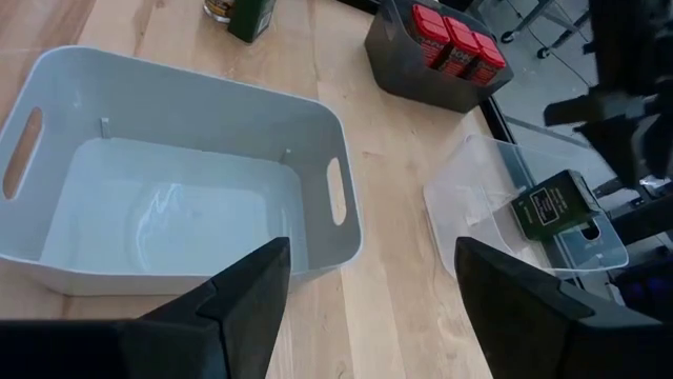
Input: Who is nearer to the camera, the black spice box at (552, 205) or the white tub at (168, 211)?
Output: white tub
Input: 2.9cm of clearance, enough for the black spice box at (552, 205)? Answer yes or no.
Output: no
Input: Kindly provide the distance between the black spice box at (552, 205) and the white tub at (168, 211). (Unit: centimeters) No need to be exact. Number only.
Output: 41
